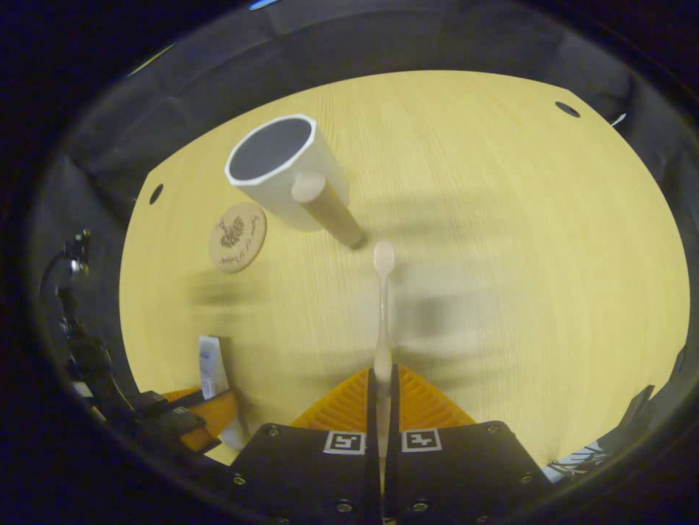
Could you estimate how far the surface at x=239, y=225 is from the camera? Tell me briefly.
Roughly 269 millimeters from the viewpoint.
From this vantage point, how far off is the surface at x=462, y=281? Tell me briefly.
Estimated at 187 millimeters.
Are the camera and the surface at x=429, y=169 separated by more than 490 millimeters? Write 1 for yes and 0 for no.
0
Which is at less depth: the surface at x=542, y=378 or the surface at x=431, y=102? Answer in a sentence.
The surface at x=542, y=378 is closer to the camera.
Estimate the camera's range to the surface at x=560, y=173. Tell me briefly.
Maybe 176 millimeters.
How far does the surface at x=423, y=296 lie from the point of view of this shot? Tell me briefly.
194 millimeters.
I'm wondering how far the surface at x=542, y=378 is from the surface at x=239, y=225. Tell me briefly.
Around 387 millimeters, point to point.
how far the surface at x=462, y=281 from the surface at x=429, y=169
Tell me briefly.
About 138 millimeters apart.
